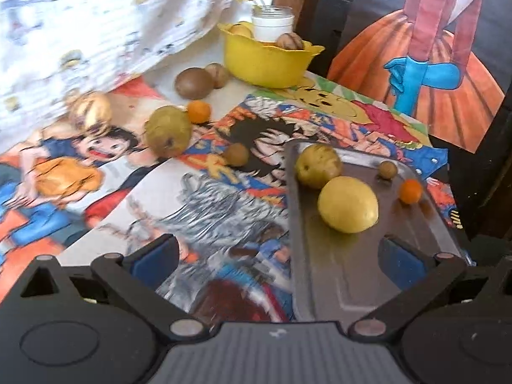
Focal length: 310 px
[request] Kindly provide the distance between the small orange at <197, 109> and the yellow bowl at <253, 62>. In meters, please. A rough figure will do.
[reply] 0.19m
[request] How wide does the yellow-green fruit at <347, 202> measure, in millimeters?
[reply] 63mm
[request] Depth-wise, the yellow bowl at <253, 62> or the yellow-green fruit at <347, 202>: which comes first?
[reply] The yellow-green fruit
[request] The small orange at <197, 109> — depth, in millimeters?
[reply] 406mm
